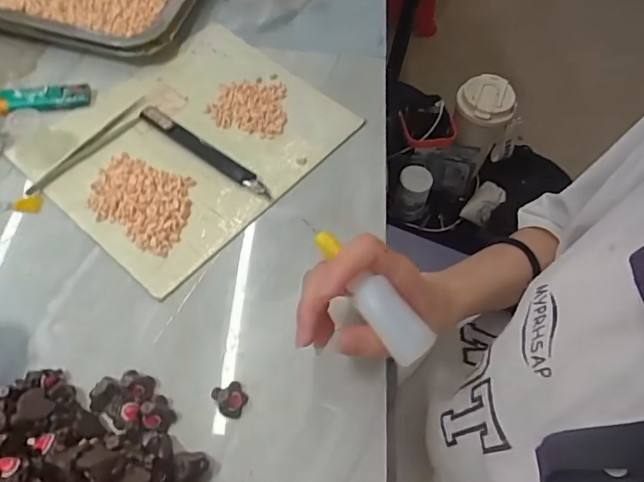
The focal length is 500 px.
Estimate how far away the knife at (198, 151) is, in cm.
43.0
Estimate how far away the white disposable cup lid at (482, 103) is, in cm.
74.7
